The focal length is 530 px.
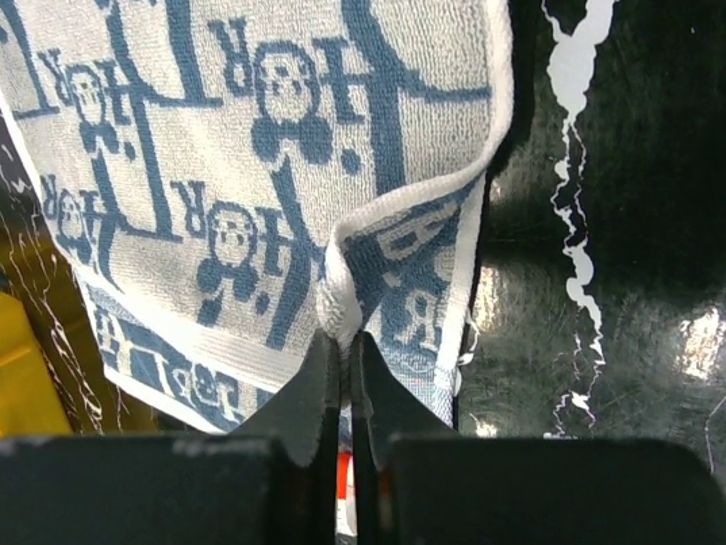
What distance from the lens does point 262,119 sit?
0.175 m

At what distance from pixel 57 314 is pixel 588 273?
0.351m

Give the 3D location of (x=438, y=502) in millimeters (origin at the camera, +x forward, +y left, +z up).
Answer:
(31, -4, -14)

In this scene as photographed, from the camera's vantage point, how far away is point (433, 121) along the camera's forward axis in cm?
14.6

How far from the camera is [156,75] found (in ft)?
0.639

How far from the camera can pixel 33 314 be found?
388 millimetres

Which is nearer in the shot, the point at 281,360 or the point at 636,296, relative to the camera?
the point at 636,296

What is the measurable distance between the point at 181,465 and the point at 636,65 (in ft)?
0.419

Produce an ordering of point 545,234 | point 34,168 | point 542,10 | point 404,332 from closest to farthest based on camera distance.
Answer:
point 542,10, point 545,234, point 404,332, point 34,168

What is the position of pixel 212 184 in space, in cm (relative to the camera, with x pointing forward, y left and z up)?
(20.1, 5.7, 3.4)

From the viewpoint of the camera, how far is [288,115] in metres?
0.169

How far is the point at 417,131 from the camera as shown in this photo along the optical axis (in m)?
0.150

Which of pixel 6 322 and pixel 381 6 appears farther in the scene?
pixel 6 322

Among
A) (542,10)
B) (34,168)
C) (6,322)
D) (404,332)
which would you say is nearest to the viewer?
(542,10)

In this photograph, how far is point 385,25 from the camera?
141 millimetres

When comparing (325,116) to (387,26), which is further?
(325,116)

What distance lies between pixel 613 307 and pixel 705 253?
2.6 cm

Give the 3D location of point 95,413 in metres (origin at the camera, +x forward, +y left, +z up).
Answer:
(0.399, 0.205, -0.108)

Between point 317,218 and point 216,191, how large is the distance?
47 mm

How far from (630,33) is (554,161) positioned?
3.3cm

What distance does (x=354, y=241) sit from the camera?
6.08 inches

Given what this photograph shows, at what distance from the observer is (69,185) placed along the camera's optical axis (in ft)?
0.839

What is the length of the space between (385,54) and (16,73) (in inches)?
7.98
